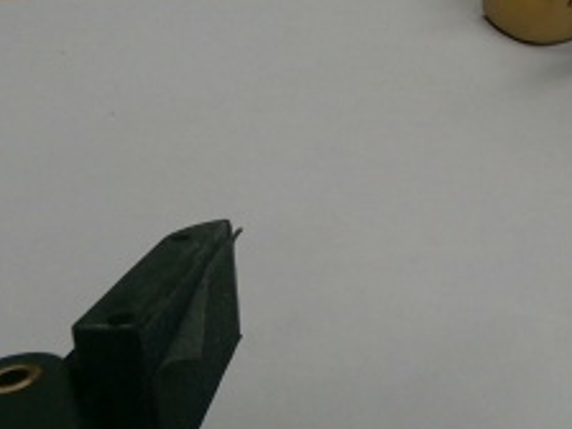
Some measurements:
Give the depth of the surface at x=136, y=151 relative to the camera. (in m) around 0.267 meters
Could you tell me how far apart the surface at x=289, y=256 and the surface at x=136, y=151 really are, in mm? around 93 millimeters
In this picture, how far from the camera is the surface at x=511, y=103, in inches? around 12.6 inches
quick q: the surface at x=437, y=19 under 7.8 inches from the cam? no
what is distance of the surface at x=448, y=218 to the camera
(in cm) around 24.4 centimeters
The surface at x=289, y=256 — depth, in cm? around 22.4 centimeters
